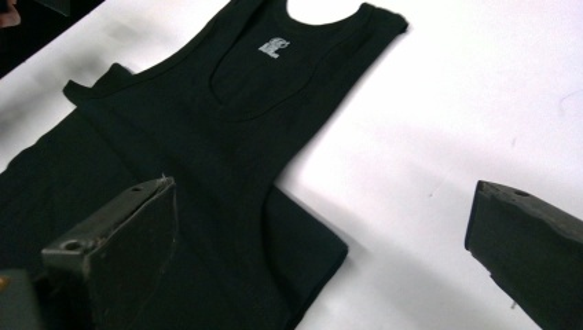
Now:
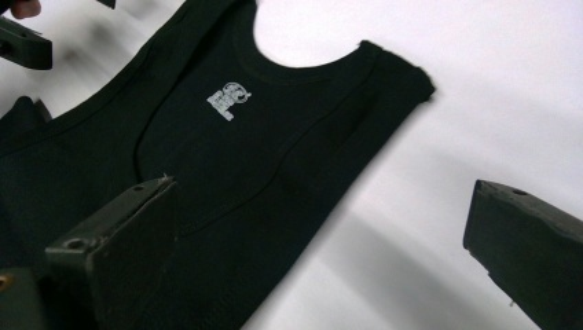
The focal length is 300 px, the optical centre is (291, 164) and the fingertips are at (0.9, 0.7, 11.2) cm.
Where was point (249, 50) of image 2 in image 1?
[285, 18]
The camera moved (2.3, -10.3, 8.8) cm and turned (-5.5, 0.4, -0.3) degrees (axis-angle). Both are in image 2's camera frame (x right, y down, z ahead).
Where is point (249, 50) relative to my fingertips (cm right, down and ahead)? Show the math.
Same point in image 1: (285, 18)
Lens distortion: small
With the camera's turn undone = (285, 18) rotated by (5.5, -0.4, 0.3) degrees = (283, -20)
Shift in y = -20 − 50 = -70 px
Pixels from centre = -20 − 164 = -184 px
Depth = (focal length × move down − pixels from centre × move ahead) / shift = (300 × (-10.3) − (-184) × 8.8) / (-70) = (-3090 − (-1619.2)) / (-70) = -1470.8 / (-70) = 21.0 cm
Right of the camera = (x − centre x) × depth / focal length = (249 − 291) × 21.0 / 300 = -2.9 cm
Down from the camera = (y − centre y) × depth / focal length = (50 − 164) × 21.0 / 300 = -8.0 cm
From the fingertips = (right, down, depth) − fingertips = (-2.9, -8.0, 21.0) − (0.9, 0.7, 11.2) = (-3.8, -8.7, 9.8) cm
If I closed now, would that point be between the fingertips? no
